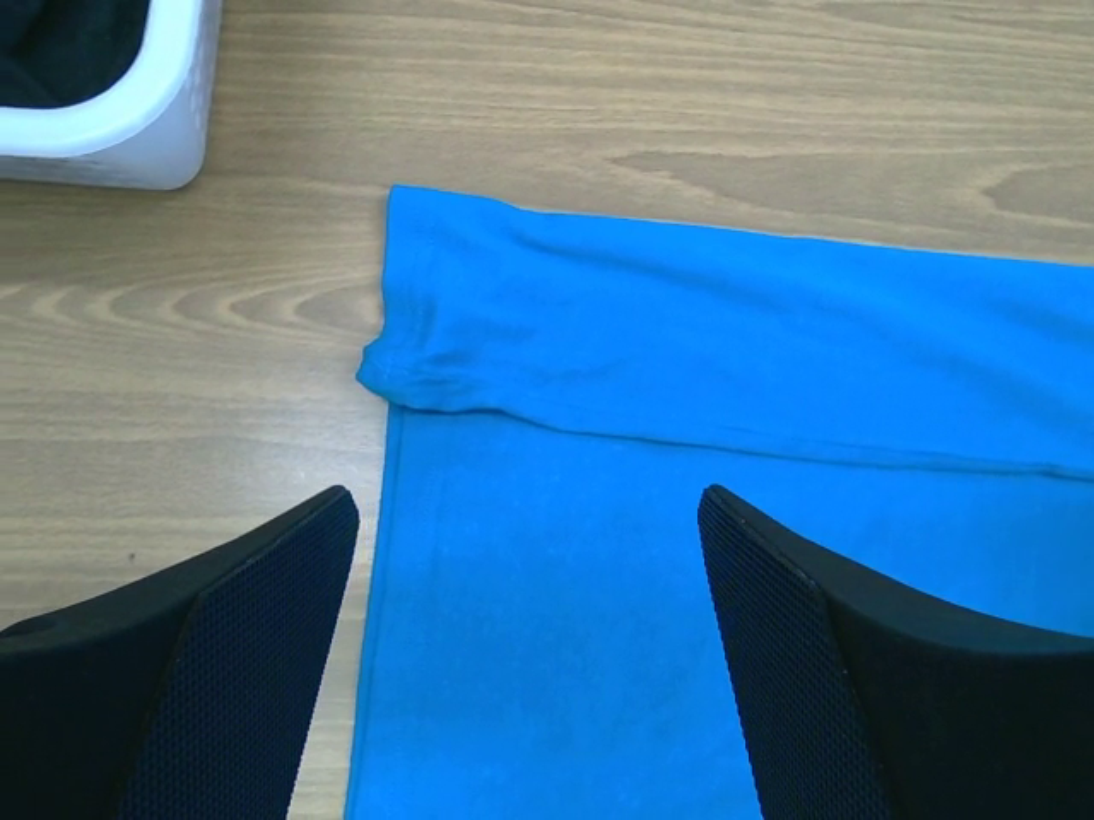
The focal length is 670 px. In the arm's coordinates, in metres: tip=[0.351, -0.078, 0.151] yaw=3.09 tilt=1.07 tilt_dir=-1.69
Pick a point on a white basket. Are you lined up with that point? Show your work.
White basket: at (93, 137)
Going straight down, the gripper lands at: (505, 514)
Gap right in the image ≈ -0.119 m
Gap up in the image ≈ 0.102 m
Image right, in the arm's axes = (cos(yaw), sin(yaw)) = (cos(3.09), sin(3.09)) = (-0.999, 0.052)
Image up, in the arm's axes = (-sin(yaw), cos(yaw)) = (-0.052, -0.999)
Move = gap right * image right + gap up * image up = -0.119 * (-0.999, 0.052) + 0.102 * (-0.052, -0.999) = (0.114, -0.108) m
Target = tip + move = (0.351, -0.078) + (0.114, -0.108) = (0.465, -0.186) m
Length of the move = sqrt(0.114^2 + (-0.108)^2) = 0.157 m
Lined up (within 0.02 m)? 0.157 >= 0.02, so no
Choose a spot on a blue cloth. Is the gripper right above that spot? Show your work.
Blue cloth: at (578, 371)
Going straight down, the gripper lands at: (505, 514)
Gap right in the image ≈ 0.032 m
Gap up in the image ≈ 0.063 m
Image right, in the arm's axes = (cos(yaw), sin(yaw)) = (cos(3.09), sin(3.09)) = (-0.999, 0.052)
Image up, in the arm's axes = (-sin(yaw), cos(yaw)) = (-0.052, -0.999)
Move = gap right * image right + gap up * image up = 0.032 * (-0.999, 0.052) + 0.063 * (-0.052, -0.999) = (-0.035, -0.061) m
Target = tip + move = (0.351, -0.078) + (-0.035, -0.061) = (0.316, -0.139) m
Length of the move = sqrt((-0.035)^2 + (-0.061)^2) = 0.070 m
Lined up (within 0.02 m)? 0.070 >= 0.02, so no
